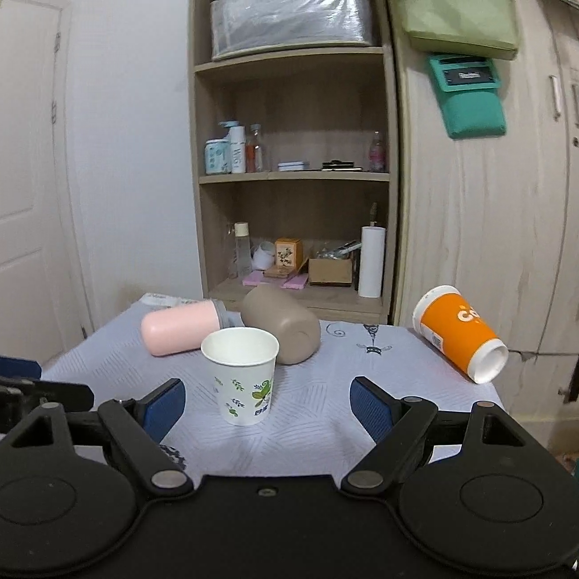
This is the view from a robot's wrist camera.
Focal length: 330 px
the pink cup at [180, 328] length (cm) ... 11.7
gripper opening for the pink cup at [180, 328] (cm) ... 6.0
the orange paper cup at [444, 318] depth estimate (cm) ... 39.1
